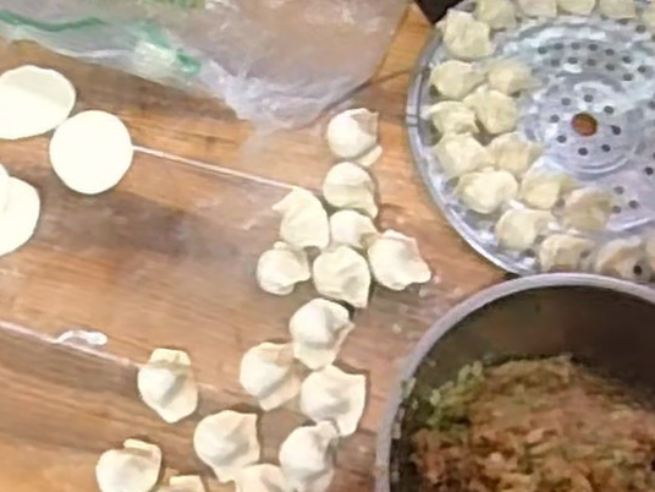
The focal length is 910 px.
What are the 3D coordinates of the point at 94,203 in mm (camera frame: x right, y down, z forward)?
(-170, -32, 655)

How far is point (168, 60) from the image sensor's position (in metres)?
0.665

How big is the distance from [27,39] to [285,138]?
0.216 m

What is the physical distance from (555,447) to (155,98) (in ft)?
1.232

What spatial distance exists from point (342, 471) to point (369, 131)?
9.27 inches

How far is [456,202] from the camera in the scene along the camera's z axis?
66.9cm

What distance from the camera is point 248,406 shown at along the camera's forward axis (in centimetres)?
60.8

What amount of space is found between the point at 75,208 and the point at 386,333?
23.8cm

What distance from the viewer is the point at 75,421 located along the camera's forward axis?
0.602 meters

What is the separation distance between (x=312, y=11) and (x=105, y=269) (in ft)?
0.847

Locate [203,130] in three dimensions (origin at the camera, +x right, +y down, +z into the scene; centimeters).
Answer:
(-9.6, -8.9, 68.7)

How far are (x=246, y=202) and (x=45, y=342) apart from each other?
16.8 cm

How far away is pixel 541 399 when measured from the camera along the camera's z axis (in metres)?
0.585

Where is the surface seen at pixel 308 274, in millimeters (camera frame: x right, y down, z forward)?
(-15, 17, 636)

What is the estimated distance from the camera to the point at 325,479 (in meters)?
0.594

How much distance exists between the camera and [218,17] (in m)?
0.669

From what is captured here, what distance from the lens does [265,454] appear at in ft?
1.950

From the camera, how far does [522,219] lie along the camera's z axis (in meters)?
0.651
